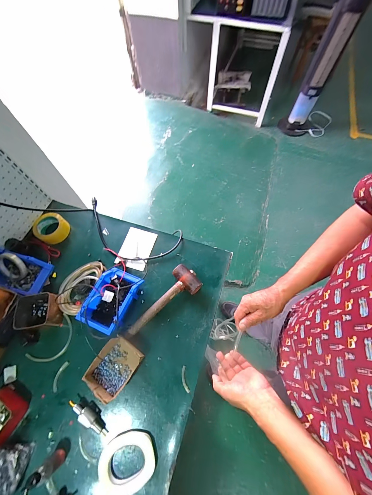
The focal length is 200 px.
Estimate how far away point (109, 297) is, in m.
0.583
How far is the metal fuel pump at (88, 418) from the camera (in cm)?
52.4
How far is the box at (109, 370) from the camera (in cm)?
56.2
